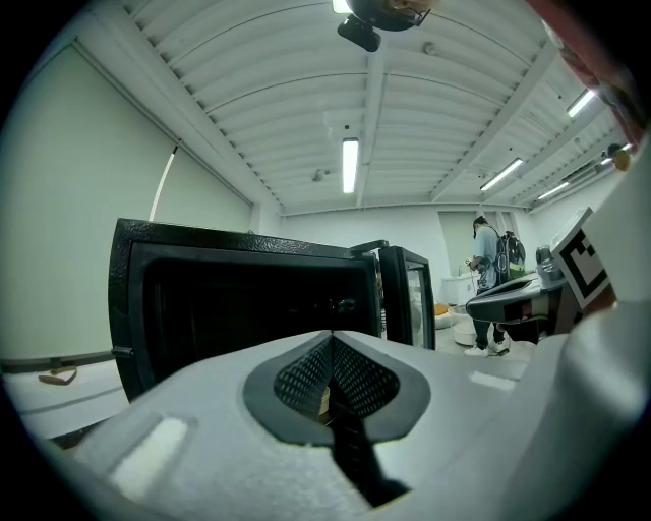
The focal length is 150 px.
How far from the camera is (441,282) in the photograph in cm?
310.2

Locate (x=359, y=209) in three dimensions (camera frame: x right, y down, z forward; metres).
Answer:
(0.790, -1.185, 3.618)

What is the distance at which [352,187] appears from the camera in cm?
246.8

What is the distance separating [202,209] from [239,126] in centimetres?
115.6

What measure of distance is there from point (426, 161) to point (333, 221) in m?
2.333

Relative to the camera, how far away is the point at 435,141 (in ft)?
5.851

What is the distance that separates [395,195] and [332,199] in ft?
5.172

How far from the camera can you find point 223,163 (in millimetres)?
1689

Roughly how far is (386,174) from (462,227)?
268.2cm

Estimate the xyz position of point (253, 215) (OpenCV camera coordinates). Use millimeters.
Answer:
(-1411, -813, 2732)

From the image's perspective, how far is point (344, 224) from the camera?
3.570 m

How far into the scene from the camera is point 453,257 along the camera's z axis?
3201mm

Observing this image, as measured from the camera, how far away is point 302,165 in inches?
92.17

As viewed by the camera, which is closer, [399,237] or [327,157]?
[327,157]

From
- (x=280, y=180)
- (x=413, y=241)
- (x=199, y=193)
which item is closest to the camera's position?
(x=199, y=193)

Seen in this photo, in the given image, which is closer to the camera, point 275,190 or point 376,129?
point 376,129

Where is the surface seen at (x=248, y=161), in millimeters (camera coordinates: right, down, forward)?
(-1264, -1551, 2078)

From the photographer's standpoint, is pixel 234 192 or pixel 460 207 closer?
pixel 234 192

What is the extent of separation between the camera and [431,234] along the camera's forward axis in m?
3.360

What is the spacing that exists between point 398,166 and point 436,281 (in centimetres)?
264.8

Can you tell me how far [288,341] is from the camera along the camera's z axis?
0.284 feet

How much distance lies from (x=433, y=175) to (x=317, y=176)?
8.038ft

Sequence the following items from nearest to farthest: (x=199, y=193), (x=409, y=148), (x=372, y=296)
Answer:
(x=372, y=296) → (x=199, y=193) → (x=409, y=148)
